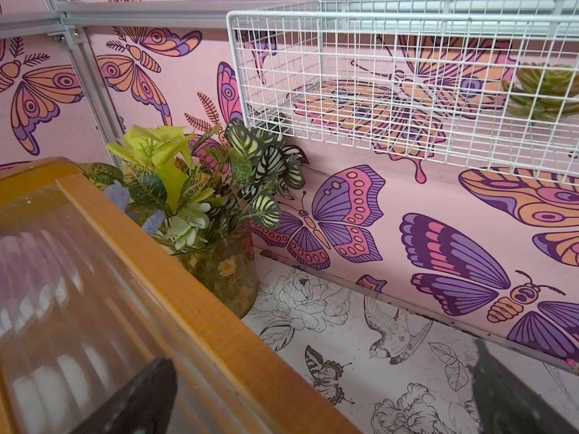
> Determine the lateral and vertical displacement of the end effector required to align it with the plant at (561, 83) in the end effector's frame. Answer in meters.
Right: 0.186 m; up: 0.056 m.
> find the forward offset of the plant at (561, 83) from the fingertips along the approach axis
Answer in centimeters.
19.1 cm.
